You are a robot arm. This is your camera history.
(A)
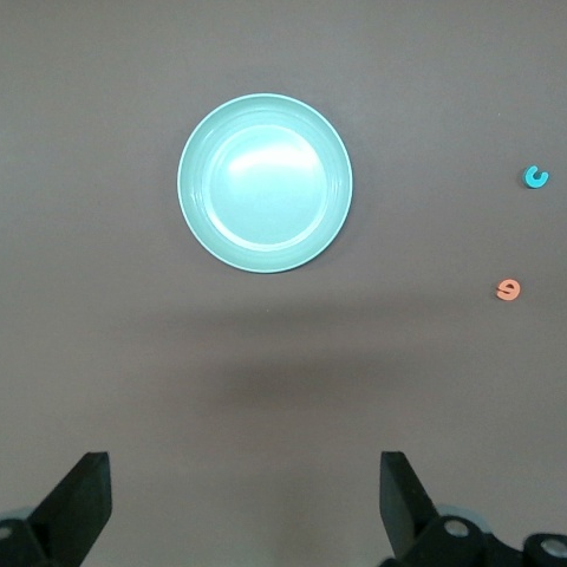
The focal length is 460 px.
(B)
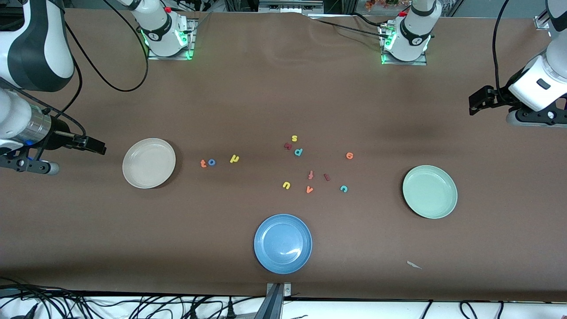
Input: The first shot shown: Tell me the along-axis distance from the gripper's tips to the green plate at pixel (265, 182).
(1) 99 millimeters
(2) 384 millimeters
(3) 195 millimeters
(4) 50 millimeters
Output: (2) 384 millimeters
